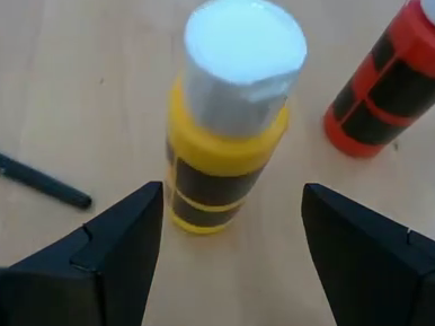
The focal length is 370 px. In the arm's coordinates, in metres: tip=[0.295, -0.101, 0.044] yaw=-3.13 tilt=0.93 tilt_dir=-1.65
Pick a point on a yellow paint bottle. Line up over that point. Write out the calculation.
Yellow paint bottle: pixel (228, 113)
Going straight down, the gripper lands at: (232, 198)
Error right in the image ≈ -0.007 m
Error up in the image ≈ 0.005 m
Image right, in the arm's axes = (cos(yaw), sin(yaw)) = (cos(-3.13), sin(-3.13)) = (-1.000, -0.012)
Image up, in the arm's axes = (-sin(yaw), cos(yaw)) = (0.012, -1.000)
Move = error right × image right + error up × image up = -0.007 × (-1.000, -0.012) + 0.005 × (0.012, -1.000) = (0.007, -0.005) m
New position = tip + move = (0.295, -0.101) + (0.007, -0.005) = (0.302, -0.106) m
Length of the move = √(0.007² + (-0.005)²) = 0.009 m
Lined up already (within 0.02 m)? 0.009 < 0.02, so yes
